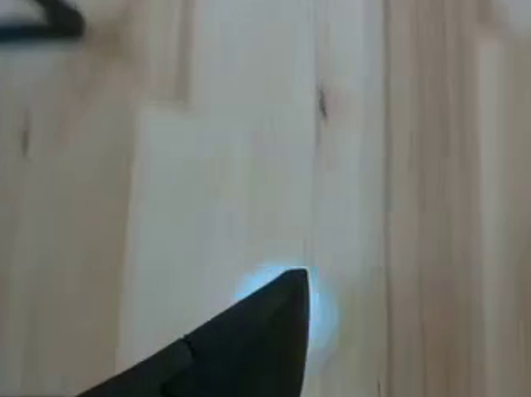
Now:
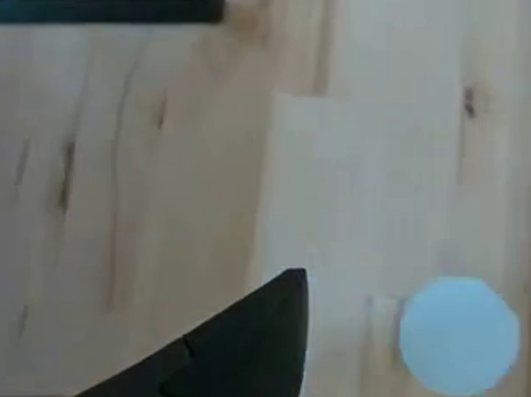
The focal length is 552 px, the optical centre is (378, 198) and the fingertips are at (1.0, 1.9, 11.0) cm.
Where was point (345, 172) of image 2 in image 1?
[209, 180]
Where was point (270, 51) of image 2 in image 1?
[132, 65]
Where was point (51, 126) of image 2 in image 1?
out of view
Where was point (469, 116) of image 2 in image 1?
[322, 117]
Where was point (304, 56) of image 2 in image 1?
[165, 68]
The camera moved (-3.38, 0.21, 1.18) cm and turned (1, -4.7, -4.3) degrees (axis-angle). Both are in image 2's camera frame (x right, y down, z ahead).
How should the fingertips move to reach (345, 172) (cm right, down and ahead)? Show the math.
In image 1: (209, 180)
Lens distortion: small
With the camera's turn undone = (209, 180) rotated by (-1, 4.7, 4.3) degrees = (259, 179)
Disparity in x = 259 - 345 = -86 px
Pixels from centre = 259 - 378 = -119 px
Depth = (focal length × move right - pixels from centre × move ahead) / disparity = (552 × (-3.38) - (-119) × 1.18) / (-86) = (-1865.76 - (-140.42)) / (-86) = -1725.34 / (-86) = 20.1 cm
Right of the camera = (x - centre x) × depth / focal length = (345 - 378) × 20.1 / 552 = -1.2 cm
Down from the camera = (y - centre y) × depth / focal length = (172 - 198) × 20.1 / 552 = -0.9 cm
From the fingertips = (right, down, depth) - fingertips = (-1.2, -0.9, 20.1) - (1.0, 1.9, 11.0) = (-2.2, -2.8, 9.1) cm
Would closing now pinch that exact spot? no
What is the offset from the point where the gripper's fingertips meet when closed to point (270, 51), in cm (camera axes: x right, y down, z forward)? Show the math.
In image 1: (132, 65)
Lens distortion: small
With the camera's turn undone = (132, 65) rotated by (-1, 4.7, 4.3) degrees = (195, 63)
Disparity in x = 195 - 270 = -75 px
Pixels from centre = 195 - 378 = -183 px
Depth = (focal length × move right - pixels from centre × move ahead) / disparity = (552 × (-3.38) - (-183) × 1.18) / (-75) = (-1865.76 - (-215.94)) / (-75) = -1649.82 / (-75) = 22.0 cm
Right of the camera = (x - centre x) × depth / focal length = (270 - 378) × 22.0 / 552 = -4.3 cm
Down from the camera = (y - centre y) × depth / focal length = (51 - 198) × 22.0 / 552 = -5.9 cm
From the fingertips = (right, down, depth) - fingertips = (-4.3, -5.9, 22.0) - (1.0, 1.9, 11.0) = (-5.3, -7.8, 11.0) cm
Would closing now pinch that exact spot? no
